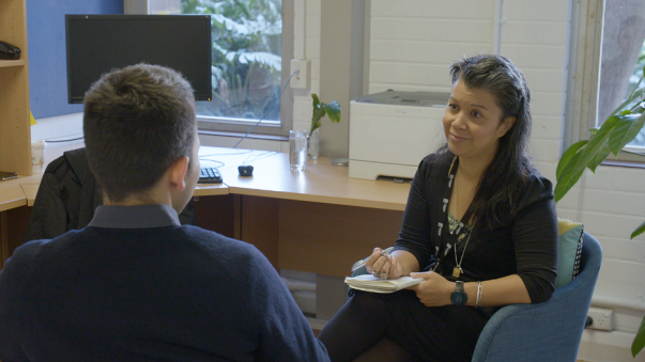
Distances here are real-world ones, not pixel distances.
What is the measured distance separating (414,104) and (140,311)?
182 centimetres

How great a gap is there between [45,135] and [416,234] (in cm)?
199

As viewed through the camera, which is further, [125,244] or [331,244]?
[331,244]

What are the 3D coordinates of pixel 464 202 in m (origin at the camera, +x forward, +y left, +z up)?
(2.08, -0.39, -0.06)

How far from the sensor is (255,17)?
12.0ft

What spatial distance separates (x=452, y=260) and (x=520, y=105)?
449mm

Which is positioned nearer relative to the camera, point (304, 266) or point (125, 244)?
point (125, 244)

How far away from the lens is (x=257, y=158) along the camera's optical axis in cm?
328

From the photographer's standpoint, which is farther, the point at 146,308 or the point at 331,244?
the point at 331,244

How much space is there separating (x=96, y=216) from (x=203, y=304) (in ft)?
0.73

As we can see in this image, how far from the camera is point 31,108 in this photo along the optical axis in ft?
10.9

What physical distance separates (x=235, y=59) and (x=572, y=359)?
7.49 ft

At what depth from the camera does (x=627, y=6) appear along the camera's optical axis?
9.94ft

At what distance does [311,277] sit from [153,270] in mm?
2577

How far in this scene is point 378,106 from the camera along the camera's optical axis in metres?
2.78

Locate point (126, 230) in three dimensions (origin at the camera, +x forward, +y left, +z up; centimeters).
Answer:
(114, 30, -7)

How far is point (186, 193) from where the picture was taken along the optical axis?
1263 mm

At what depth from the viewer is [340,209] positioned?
325 cm

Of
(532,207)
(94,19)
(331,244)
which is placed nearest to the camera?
(532,207)

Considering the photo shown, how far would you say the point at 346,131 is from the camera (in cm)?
333

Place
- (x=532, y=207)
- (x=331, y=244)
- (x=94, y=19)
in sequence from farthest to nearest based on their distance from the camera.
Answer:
(x=331, y=244) > (x=94, y=19) > (x=532, y=207)

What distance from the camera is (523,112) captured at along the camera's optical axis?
2033 millimetres

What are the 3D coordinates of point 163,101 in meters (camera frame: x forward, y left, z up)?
(1.17, 0.24, 0.12)
